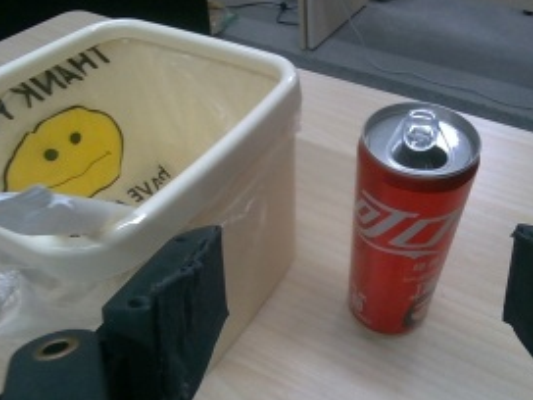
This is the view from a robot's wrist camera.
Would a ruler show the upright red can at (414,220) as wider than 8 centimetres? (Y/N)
N
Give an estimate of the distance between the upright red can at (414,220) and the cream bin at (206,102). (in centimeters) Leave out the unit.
17.0
